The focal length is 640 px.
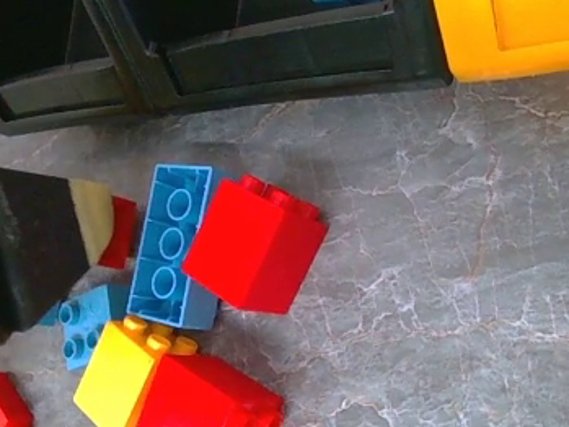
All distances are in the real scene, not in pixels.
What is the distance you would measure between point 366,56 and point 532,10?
2.04 inches

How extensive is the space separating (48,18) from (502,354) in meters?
0.285

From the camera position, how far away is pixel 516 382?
0.634 ft

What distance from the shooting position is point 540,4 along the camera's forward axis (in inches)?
6.73

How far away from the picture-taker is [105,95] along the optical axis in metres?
0.276

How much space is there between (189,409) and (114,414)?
39 millimetres

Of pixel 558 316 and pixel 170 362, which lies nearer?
pixel 558 316

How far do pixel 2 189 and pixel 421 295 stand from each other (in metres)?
0.148

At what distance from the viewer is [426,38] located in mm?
190

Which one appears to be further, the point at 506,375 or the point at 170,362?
the point at 170,362

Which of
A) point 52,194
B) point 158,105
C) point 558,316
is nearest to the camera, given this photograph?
point 558,316

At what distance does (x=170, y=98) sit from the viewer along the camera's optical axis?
0.833ft

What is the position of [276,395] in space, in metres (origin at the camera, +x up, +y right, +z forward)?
(-0.069, -0.003, 0.237)

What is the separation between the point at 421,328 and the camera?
21.4cm

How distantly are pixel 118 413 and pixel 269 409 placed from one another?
2.40 inches

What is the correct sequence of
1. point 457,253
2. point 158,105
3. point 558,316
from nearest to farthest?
point 558,316
point 457,253
point 158,105

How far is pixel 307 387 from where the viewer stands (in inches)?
9.17

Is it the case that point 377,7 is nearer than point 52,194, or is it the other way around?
point 377,7

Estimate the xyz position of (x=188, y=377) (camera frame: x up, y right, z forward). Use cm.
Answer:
(-5.9, -3.5, 22.5)

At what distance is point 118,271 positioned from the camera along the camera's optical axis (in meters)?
0.300

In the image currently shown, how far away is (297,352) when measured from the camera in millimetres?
238

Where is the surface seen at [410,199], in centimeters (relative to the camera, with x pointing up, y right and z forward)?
(0.5, 4.4, 22.7)

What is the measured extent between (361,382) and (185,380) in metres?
0.063
